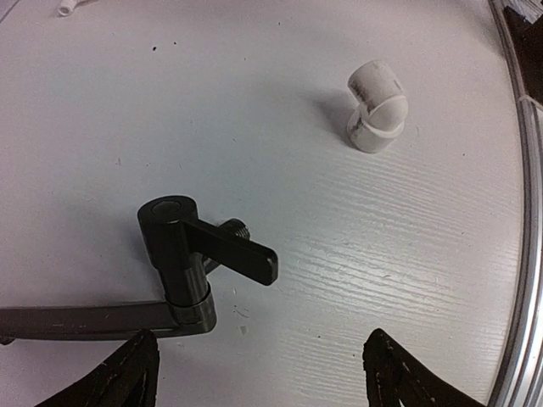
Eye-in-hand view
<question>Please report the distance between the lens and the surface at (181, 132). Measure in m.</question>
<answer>0.21 metres.</answer>
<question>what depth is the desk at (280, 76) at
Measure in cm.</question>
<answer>23 centimetres.</answer>
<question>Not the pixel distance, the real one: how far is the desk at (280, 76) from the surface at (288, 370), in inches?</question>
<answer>9 inches.</answer>
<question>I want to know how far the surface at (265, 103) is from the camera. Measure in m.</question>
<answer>0.22 metres.</answer>
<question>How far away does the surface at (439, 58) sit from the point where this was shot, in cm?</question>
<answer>25 centimetres.</answer>
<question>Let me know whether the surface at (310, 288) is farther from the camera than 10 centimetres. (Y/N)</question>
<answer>Y.</answer>
